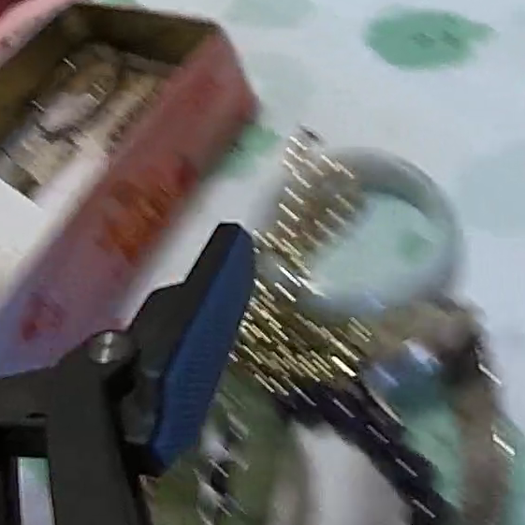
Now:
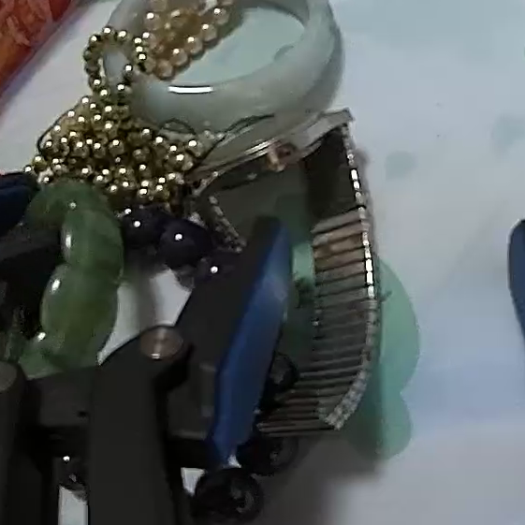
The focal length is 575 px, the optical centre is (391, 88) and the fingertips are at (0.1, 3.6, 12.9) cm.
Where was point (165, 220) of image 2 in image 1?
[325, 397]
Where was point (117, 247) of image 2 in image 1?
[276, 419]
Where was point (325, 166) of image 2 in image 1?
[462, 351]
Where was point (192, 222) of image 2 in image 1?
[348, 395]
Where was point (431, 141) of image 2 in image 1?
out of view
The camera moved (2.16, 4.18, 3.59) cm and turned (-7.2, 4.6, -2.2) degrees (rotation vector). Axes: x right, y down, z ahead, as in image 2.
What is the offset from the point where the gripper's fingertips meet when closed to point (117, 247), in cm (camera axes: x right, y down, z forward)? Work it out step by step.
Same point in image 1: (276, 419)
Lens distortion: too large to triangulate
Estimated depth ≈ 11.9 cm
Right of the camera ≈ -6.4 cm
Down from the camera ≈ 3.7 cm
From the fingertips = (right, down, depth) − fingertips = (-6.4, 3.7, 11.9) − (0.1, 3.6, 12.9) = (-6.5, 0.1, -1.0) cm
Would the fingertips close on that exact spot? no
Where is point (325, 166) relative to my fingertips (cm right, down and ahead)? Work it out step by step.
Same point in image 1: (462, 351)
Lens distortion: too large to triangulate
Estimated depth ≈ 14.0 cm
Right of the camera = (x − centre x) × depth / focal length = (325 − 391) × 14.0 / 575 = -1.6 cm
Down from the camera = (y − centre y) × depth / focal length = (166 − 88) × 14.0 / 575 = 1.9 cm
From the fingertips = (right, down, depth) − fingertips = (-1.6, 1.9, 14.0) − (0.1, 3.6, 12.9) = (-1.7, -1.7, 1.1) cm
Would the fingertips close on that exact spot? maybe
